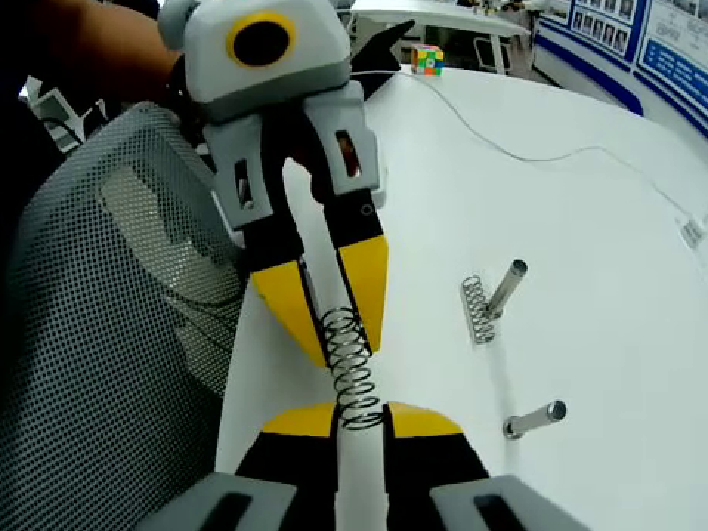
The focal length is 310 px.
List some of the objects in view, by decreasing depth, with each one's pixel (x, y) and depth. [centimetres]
- rubik's cube: [426, 59], 53.3 cm
- silver metal rod: [515, 274], 18.0 cm
- silver metal rod: [513, 428], 16.0 cm

